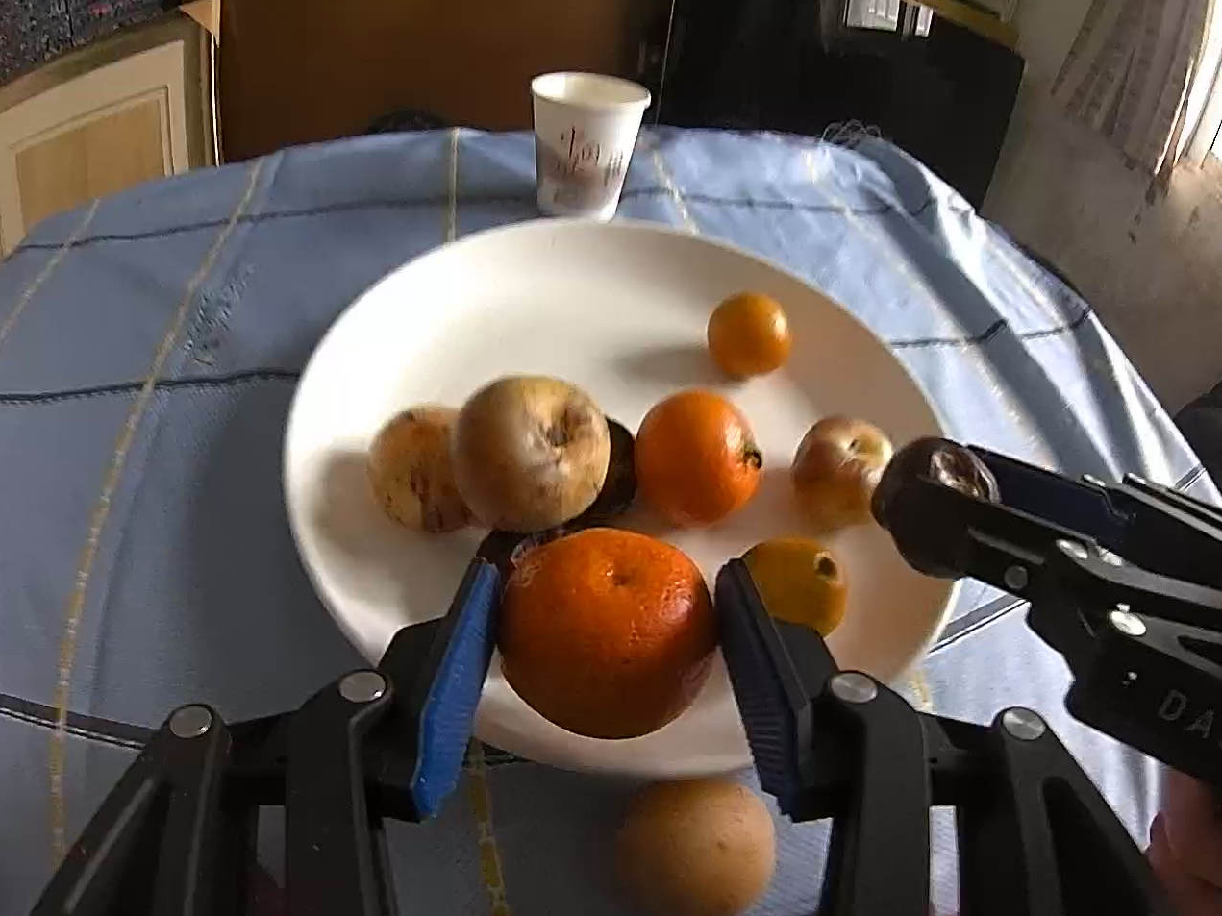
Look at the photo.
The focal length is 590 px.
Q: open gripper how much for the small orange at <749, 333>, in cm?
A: 3.8 centimetres.
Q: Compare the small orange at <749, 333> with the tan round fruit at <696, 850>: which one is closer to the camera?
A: The tan round fruit.
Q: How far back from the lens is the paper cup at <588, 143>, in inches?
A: 12.4 inches.
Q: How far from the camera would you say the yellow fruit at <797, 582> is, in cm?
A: 15.9 centimetres.
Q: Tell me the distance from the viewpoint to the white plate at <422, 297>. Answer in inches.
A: 9.7 inches.
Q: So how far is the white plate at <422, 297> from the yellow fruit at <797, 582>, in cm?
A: 19.1 centimetres.
